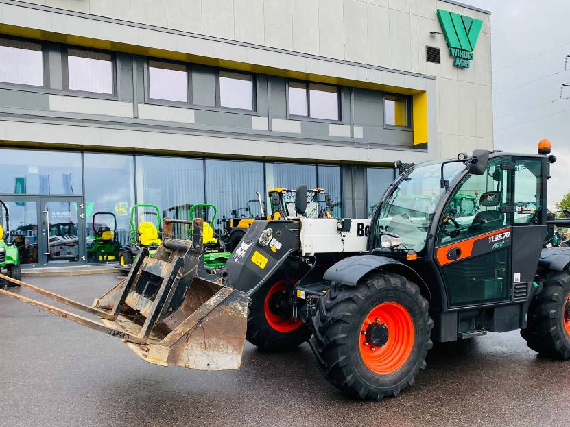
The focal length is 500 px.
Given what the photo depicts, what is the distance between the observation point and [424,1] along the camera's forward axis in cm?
2241

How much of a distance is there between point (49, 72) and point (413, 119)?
48.5ft

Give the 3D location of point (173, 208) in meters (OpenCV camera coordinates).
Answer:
(-3.90, -0.16, 17.54)

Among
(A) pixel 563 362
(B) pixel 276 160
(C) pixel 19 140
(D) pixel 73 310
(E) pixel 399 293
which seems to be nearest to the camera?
(E) pixel 399 293

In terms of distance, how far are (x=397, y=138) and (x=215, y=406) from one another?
64.2 ft

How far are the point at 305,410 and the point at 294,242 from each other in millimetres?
1725

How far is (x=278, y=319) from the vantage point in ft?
18.8

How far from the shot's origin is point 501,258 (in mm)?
5010

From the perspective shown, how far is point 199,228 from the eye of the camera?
437 cm

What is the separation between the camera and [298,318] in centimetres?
547

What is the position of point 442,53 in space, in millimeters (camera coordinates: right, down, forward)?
(7106, -7188, 22858)

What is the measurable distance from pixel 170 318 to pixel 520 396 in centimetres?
321

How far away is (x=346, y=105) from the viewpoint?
2087cm

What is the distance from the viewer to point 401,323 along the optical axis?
444 cm

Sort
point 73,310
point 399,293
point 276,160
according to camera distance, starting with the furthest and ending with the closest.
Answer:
point 276,160
point 73,310
point 399,293

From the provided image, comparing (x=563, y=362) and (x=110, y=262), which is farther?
(x=110, y=262)

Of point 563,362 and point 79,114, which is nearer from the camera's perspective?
point 563,362

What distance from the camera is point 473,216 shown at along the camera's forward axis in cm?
491

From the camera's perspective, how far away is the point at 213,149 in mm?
17357

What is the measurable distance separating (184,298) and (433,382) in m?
2.47

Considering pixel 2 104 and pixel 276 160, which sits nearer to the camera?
pixel 2 104

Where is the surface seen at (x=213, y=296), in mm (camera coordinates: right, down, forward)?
(-579, 674, 4033)

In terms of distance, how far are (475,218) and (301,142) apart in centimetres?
1457
